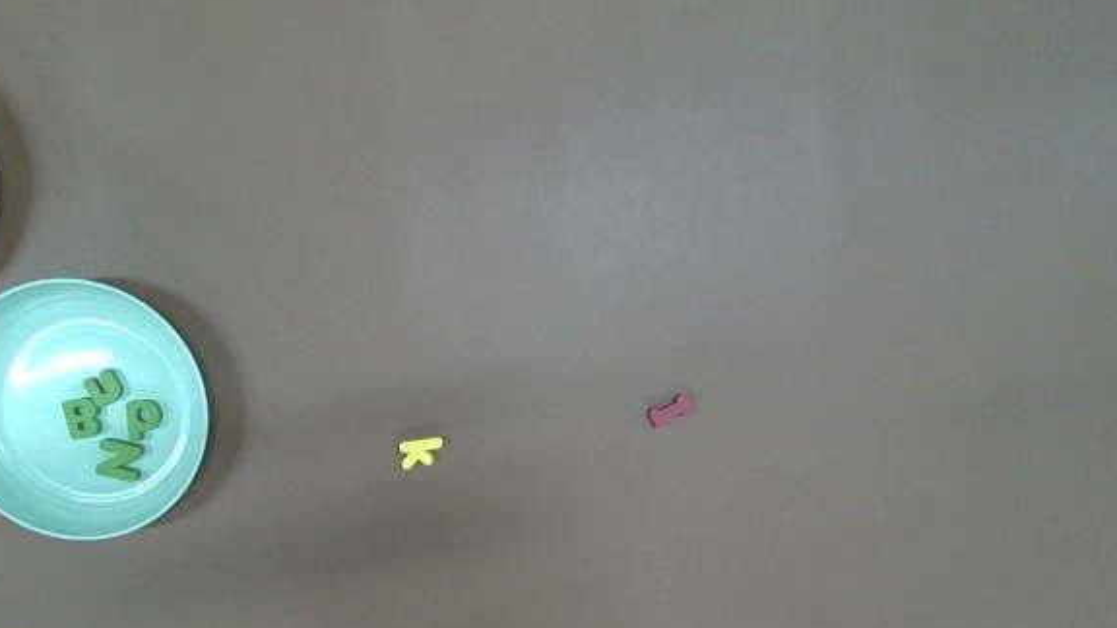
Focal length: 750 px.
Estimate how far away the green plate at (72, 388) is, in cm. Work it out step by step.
True size ≈ 19.7 cm
Opposite edges: (73, 280), (73, 537)
Apparent size = 537 − 280 = 257 px
Distance from the camera = focal length × true size ÷ apparent size = 750 × 19.7 ÷ 257 = 57.5 cm
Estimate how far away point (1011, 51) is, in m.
0.560
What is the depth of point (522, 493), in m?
0.603
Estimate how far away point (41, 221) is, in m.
0.560
